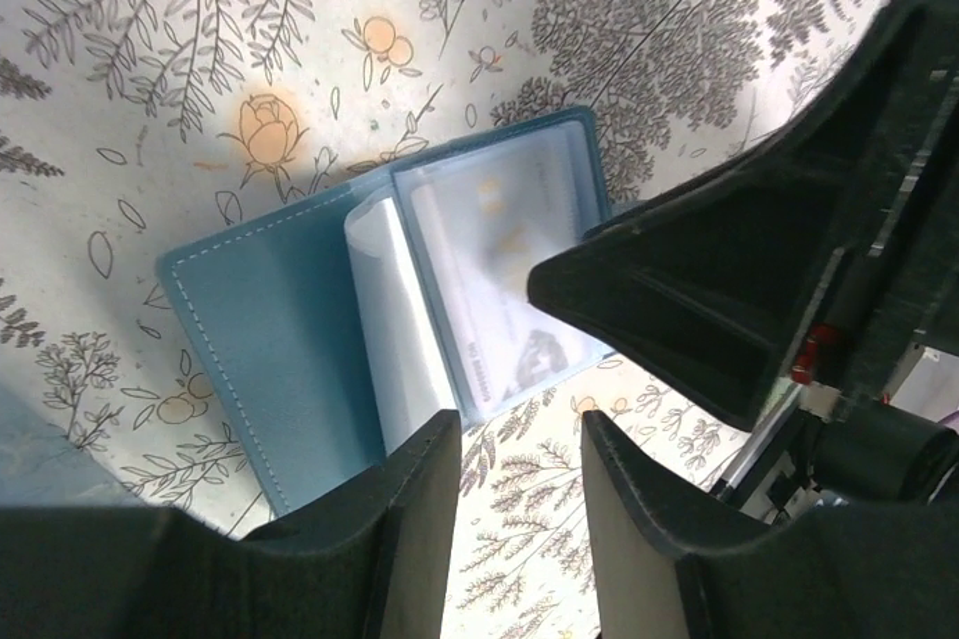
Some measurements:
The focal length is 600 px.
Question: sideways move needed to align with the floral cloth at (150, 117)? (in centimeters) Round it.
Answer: 10 centimetres left or so.

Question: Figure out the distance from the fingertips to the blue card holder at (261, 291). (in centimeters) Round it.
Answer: The gap is 9 centimetres.

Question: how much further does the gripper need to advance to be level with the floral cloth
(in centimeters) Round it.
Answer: About 6 centimetres.

